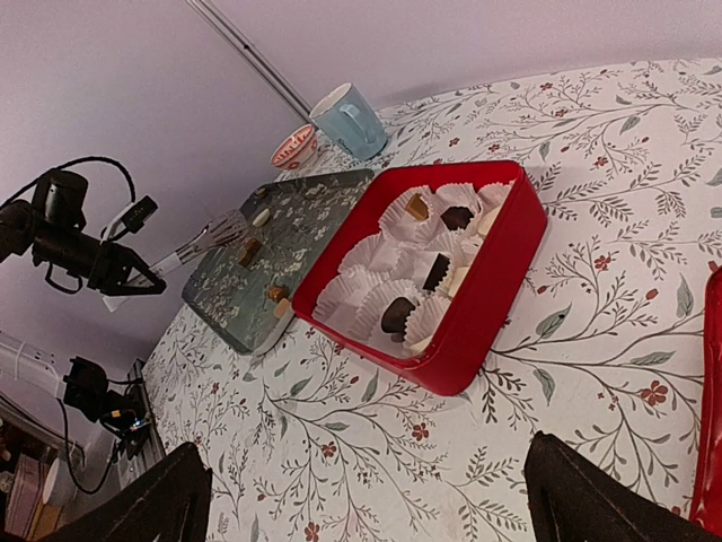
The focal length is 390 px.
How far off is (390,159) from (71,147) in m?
0.66

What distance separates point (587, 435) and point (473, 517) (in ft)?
0.28

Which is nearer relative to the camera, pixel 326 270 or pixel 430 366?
pixel 430 366

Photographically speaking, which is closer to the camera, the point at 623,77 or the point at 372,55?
the point at 623,77

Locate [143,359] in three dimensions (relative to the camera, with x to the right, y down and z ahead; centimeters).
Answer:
(-50.7, 20.8, 77.4)

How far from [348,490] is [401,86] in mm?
646

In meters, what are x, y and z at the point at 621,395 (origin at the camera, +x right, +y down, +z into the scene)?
(0.153, 0.075, 0.184)

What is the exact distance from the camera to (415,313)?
299mm

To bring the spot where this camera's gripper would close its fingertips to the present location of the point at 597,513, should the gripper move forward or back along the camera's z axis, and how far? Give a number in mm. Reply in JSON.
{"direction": "back", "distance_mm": 33}

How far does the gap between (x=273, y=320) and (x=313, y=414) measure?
0.538 feet

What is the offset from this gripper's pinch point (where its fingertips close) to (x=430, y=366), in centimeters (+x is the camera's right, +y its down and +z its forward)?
(4.1, 0.8, 14.1)

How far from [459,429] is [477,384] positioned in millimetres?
35

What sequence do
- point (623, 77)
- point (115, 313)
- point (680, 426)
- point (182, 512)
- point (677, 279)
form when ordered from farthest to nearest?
point (115, 313) → point (623, 77) → point (677, 279) → point (680, 426) → point (182, 512)

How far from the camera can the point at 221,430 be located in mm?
411

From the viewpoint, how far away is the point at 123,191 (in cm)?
70.1

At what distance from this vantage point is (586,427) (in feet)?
0.62

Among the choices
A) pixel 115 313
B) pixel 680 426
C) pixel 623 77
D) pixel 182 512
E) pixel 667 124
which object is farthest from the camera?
pixel 115 313

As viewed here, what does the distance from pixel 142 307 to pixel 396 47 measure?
0.74m

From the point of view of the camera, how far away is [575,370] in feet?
0.70

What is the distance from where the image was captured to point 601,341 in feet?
0.70

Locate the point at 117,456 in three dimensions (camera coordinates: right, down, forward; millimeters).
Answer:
(-451, 344, 550)

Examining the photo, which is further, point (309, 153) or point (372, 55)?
point (309, 153)

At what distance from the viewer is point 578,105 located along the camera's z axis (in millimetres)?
356

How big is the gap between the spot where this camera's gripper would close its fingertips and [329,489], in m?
0.22

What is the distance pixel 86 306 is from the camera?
2.244 ft

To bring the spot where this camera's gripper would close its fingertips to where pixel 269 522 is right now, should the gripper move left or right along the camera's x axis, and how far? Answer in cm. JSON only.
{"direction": "left", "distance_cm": 8.5}

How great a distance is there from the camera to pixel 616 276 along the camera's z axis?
230 millimetres
